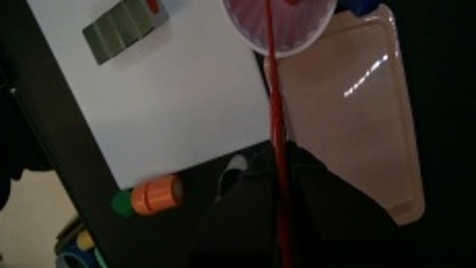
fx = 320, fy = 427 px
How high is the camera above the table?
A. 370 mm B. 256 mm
A.
